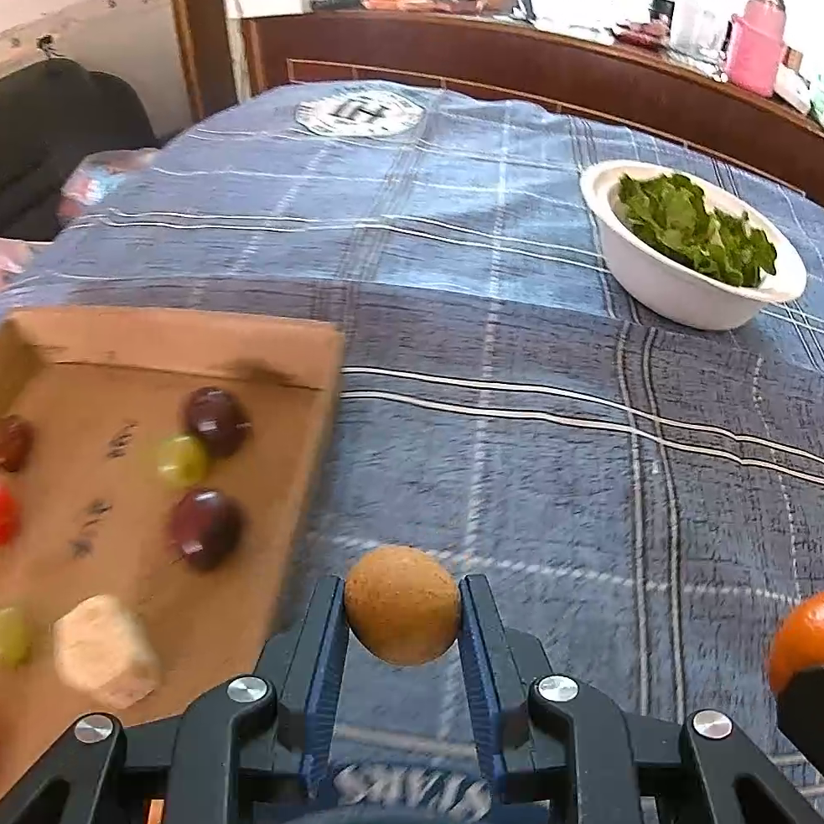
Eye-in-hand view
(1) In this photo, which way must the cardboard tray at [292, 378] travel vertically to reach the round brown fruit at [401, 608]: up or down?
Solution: Down.
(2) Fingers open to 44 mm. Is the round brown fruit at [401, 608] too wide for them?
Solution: No.
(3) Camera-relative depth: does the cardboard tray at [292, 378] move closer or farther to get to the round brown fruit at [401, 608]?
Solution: Closer.
